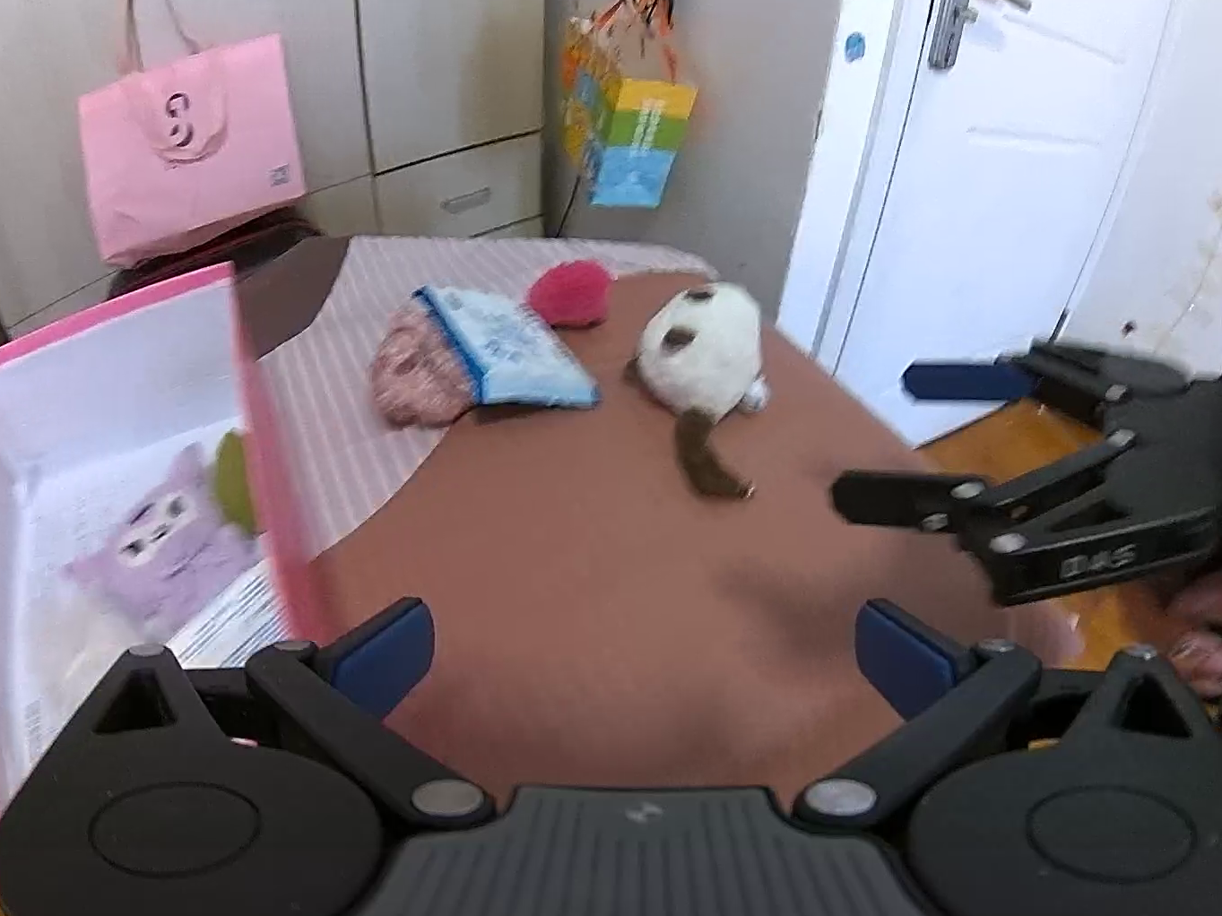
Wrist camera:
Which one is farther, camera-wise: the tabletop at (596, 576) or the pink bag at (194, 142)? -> The pink bag
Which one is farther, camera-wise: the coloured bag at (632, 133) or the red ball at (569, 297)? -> The coloured bag
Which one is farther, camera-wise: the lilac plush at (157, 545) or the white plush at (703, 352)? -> The white plush
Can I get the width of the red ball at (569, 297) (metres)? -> 0.059 metres
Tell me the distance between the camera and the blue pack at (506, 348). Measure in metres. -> 0.401 metres
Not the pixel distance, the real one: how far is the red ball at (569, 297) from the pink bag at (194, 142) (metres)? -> 0.674 metres
